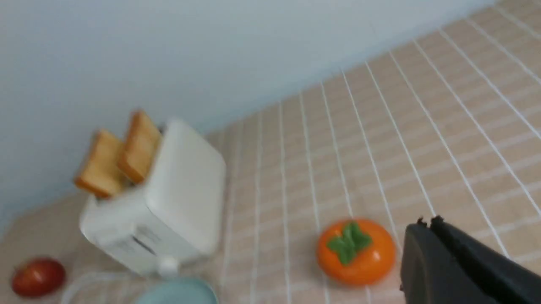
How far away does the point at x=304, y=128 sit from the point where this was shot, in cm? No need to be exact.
70 cm.
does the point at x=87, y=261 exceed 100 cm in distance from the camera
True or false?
False.
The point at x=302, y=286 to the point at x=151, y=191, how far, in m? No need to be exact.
0.22 m.
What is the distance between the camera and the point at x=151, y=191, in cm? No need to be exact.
47 cm.
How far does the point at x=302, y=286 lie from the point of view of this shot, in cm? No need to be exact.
48 cm.
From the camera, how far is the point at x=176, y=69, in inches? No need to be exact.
31 in.
